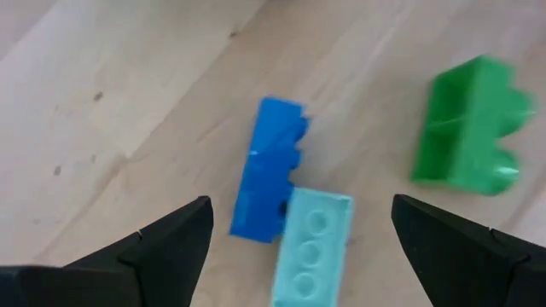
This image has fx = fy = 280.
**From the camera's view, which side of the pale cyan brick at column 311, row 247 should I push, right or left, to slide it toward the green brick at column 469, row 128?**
left

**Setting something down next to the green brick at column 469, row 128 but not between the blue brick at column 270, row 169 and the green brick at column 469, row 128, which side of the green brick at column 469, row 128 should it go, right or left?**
right

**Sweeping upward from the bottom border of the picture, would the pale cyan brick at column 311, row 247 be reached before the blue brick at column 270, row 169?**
yes

